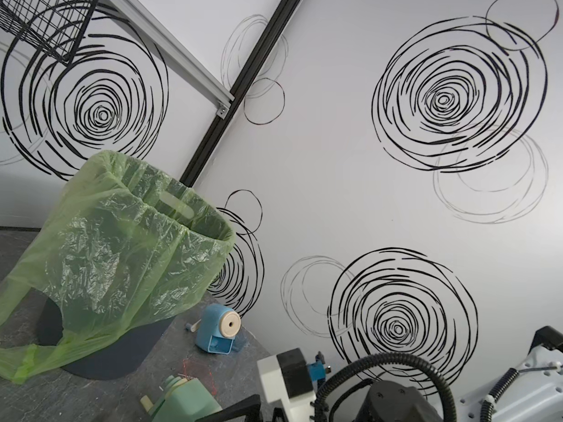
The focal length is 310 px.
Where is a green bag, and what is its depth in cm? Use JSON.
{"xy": [130, 248], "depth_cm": 32.0}
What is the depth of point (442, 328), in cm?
67.8
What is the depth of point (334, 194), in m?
0.760
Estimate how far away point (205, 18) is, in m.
0.645
